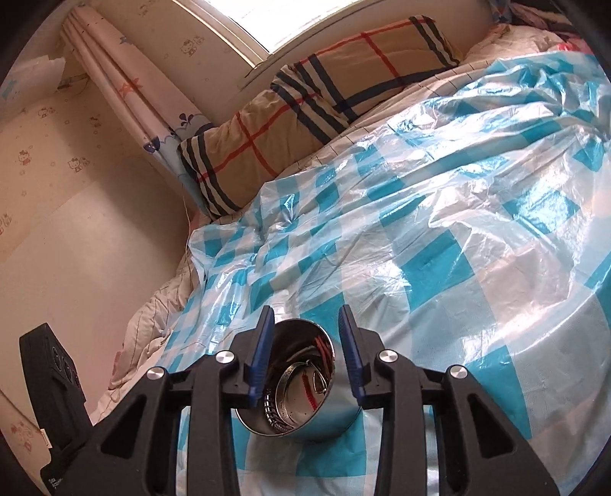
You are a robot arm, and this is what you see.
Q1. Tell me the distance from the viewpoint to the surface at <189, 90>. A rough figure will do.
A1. 80 cm

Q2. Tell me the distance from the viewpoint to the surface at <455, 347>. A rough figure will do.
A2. 11 cm

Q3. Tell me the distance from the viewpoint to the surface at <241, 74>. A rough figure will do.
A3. 76 cm

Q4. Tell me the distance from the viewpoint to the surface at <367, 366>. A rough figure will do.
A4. 8 cm

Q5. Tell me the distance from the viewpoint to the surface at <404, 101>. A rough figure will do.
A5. 50 cm

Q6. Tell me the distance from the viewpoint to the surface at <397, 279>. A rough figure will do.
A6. 18 cm

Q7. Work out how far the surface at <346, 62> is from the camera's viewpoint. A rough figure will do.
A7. 59 cm

